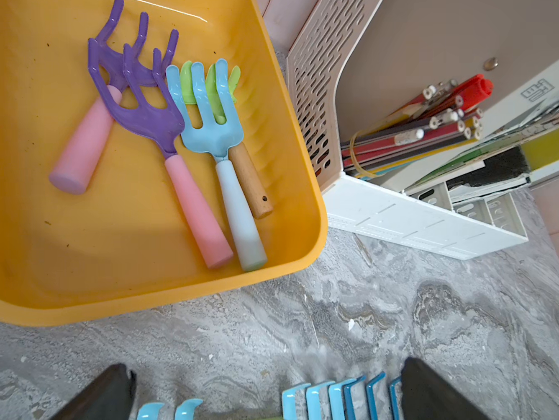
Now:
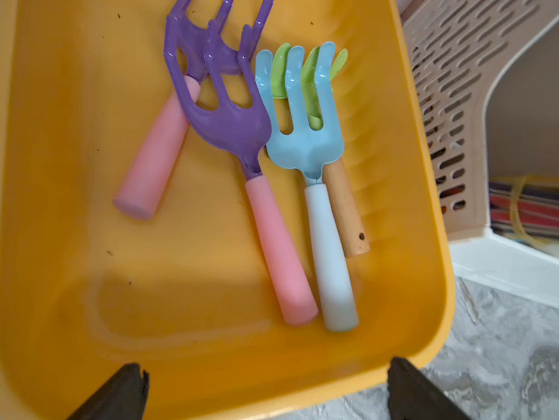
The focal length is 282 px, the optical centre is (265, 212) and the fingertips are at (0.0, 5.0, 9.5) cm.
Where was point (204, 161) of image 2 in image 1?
[129, 149]
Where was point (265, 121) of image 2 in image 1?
[179, 118]
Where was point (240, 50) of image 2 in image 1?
[154, 69]
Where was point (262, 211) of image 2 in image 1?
[179, 180]
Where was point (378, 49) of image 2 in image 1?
[260, 67]
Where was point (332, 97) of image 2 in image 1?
[232, 102]
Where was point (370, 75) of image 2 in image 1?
[258, 86]
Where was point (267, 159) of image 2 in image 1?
[183, 146]
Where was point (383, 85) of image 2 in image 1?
[267, 92]
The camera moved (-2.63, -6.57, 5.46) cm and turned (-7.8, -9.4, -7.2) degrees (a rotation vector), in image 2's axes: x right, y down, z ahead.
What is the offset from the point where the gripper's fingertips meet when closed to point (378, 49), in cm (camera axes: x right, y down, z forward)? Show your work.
Same point in image 1: (260, 67)
Lens distortion: small
Without the rotation = (260, 67) rotated by (7.8, 9.4, 7.2) degrees = (331, 15)
Disparity in x = 331 - 378 = -47 px
Pixels from centre = 331 - 265 = 66 px
Depth = (focal length * move right - pixels from centre * move ahead) / disparity = (282 * (-2.63) - 66 * 5.46) / (-47) = (-741.66 - 360.36) / (-47) = -1102.02 / (-47) = 23.4 cm
Right of the camera: about 9.4 cm
Down from the camera: about -12.7 cm
Offset = (right, down, depth) - fingertips = (9.4, -12.7, 23.4) - (0.0, 5.0, 9.5) = (9.4, -17.7, 13.9) cm
Between the fingers? no
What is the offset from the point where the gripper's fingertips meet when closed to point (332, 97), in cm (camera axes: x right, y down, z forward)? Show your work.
Same point in image 1: (232, 102)
Lens distortion: small
Without the rotation = (232, 102) rotated by (7.8, 9.4, 7.2) degrees = (295, 55)
Disparity in y = 55 - 97 = -42 px
Pixels from centre = 55 - 212 = -157 px
Depth = (focal length * move down - pixels from centre * move ahead) / disparity = (282 * (-6.57) - (-157) * 5.46) / (-42) = (-1852.74 - (-857.22)) / (-42) = -995.52 / (-42) = 23.7 cm
Right of the camera: about 5.6 cm
Down from the camera: about -9.0 cm
Offset = (right, down, depth) - fingertips = (5.6, -9.0, 23.7) - (0.0, 5.0, 9.5) = (5.6, -14.0, 14.2) cm
Between the fingers? no
